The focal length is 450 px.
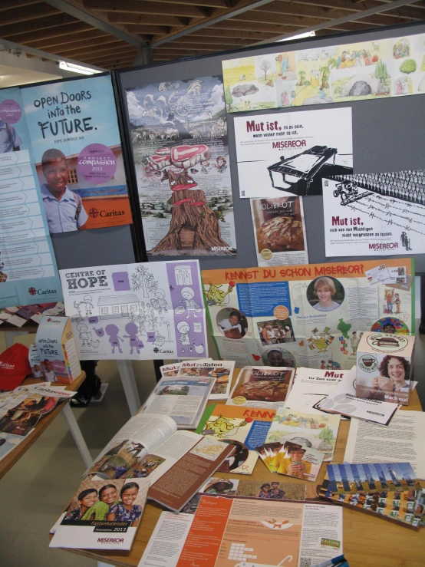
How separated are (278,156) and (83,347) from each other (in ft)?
3.61

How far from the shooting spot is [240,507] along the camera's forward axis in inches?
43.8

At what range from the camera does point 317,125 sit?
4.93 ft

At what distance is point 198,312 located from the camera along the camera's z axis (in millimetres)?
1784

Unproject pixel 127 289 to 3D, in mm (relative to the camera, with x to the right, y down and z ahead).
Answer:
(-342, 25, 1820)

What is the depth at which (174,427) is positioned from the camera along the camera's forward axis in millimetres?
1424

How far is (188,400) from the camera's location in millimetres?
1546

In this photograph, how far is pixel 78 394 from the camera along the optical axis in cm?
301

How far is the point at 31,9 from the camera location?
4414 millimetres

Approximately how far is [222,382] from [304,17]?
20.6 ft

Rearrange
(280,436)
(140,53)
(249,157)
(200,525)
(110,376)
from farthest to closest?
(140,53) → (110,376) → (249,157) → (280,436) → (200,525)

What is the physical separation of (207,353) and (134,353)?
1.02ft

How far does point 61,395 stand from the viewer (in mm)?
1676

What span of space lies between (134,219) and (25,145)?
0.49 meters

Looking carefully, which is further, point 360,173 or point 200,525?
point 360,173

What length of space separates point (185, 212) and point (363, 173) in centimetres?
64

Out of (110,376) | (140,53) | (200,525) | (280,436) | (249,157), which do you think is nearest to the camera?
(200,525)

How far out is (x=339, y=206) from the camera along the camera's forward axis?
1.56m

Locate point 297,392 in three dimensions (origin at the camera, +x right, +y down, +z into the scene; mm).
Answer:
(285, 367, 1521)

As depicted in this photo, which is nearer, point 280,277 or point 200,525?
point 200,525

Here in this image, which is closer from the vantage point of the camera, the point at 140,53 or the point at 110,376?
the point at 110,376

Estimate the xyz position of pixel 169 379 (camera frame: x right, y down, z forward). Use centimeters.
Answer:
(-16, 36, 169)

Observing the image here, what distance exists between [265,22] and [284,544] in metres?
6.39
